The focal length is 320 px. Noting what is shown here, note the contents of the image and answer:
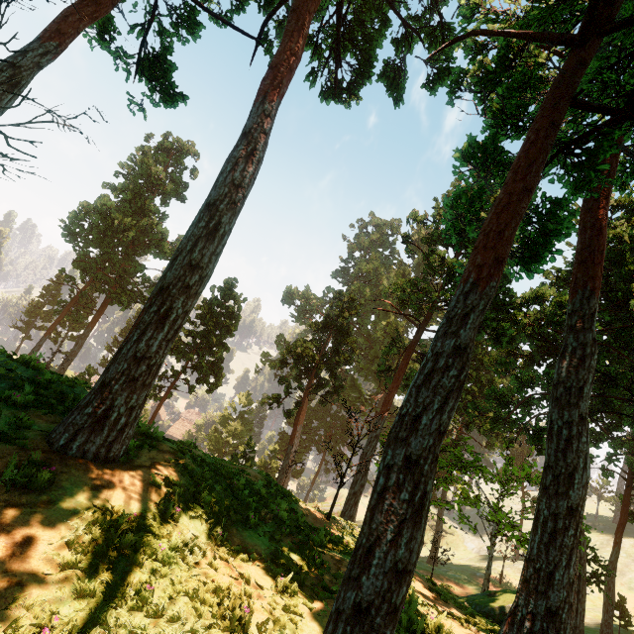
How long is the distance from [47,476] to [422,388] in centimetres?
623

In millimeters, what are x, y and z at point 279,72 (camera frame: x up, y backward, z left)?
(7348, -9539, 1118)

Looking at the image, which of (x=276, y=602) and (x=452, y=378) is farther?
(x=276, y=602)

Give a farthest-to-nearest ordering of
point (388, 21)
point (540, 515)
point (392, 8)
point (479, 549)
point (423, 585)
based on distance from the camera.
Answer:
point (479, 549) > point (388, 21) > point (392, 8) > point (423, 585) > point (540, 515)

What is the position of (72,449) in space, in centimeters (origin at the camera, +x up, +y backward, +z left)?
(-269, -646, 497)

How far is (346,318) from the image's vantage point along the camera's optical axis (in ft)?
121

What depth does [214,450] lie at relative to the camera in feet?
172

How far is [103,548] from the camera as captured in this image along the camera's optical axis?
482cm

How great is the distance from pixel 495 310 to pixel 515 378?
5.47 m

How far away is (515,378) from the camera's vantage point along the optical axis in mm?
23312

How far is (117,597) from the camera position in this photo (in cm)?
431

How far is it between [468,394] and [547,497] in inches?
1242

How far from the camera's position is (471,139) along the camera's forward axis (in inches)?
267

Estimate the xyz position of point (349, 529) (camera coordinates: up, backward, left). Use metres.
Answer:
(-10.07, -15.02, -1.53)

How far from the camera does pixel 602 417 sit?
2998cm

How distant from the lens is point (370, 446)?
23984 mm

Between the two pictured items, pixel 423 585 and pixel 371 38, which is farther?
pixel 371 38

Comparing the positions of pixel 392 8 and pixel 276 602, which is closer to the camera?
pixel 276 602

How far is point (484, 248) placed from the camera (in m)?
4.41

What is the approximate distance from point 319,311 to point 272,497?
49.4 meters

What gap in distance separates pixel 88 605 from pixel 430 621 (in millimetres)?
7398

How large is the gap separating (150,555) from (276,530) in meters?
4.52

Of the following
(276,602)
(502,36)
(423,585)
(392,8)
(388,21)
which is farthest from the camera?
(388,21)
